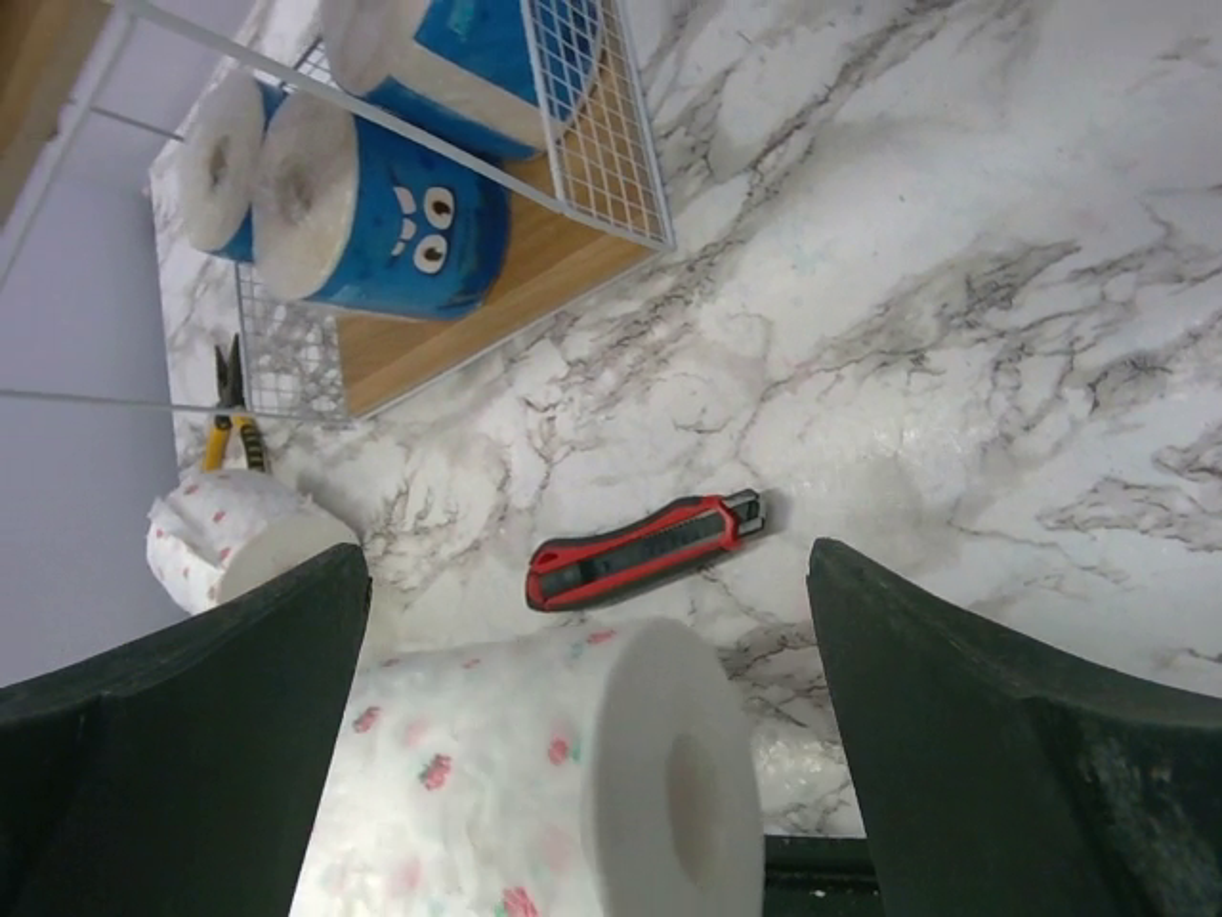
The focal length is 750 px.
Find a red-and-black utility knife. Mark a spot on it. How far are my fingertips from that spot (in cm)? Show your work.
Where the fingertips would meet: pixel (585, 561), depth ≈ 14.9 cm
Red-and-black utility knife: pixel (644, 551), depth ≈ 37.4 cm
Forward = object depth − fingertip depth = 37.4 − 14.9 = 22.5 cm
Right of the fingertips ≈ 2.0 cm
Down from the fingertips ≈ 2.4 cm
Total distance = √(forward² + right² + down²) = √(22.5² + 2.0² + 2.4²) = 22.7 cm
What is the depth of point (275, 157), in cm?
40.3
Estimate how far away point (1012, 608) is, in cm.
28.0
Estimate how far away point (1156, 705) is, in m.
0.067
